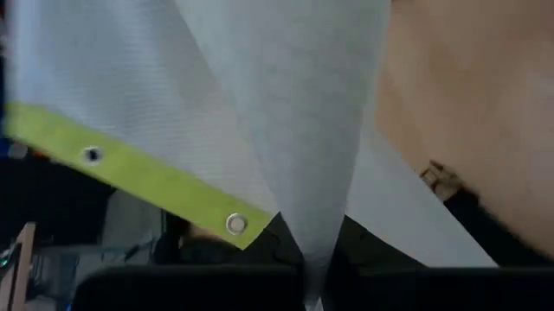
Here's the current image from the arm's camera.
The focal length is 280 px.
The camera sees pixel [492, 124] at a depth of 17.5 cm.
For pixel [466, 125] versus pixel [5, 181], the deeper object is pixel [5, 181].
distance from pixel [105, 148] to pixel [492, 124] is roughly 25.0 cm
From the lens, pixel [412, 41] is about 22.0 cm away.
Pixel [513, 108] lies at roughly 16.9 cm from the camera.
